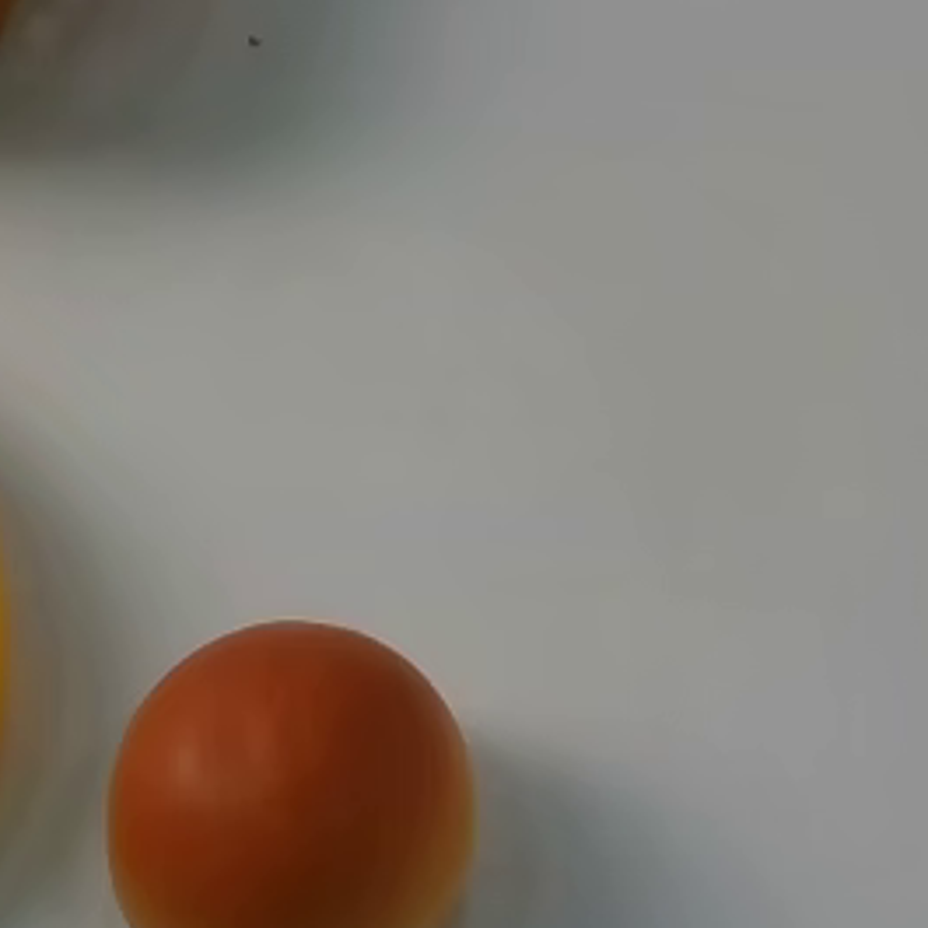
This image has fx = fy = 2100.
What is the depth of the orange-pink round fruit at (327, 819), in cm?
34.3
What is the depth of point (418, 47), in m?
0.539
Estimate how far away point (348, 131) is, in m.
0.520
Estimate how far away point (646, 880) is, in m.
0.383
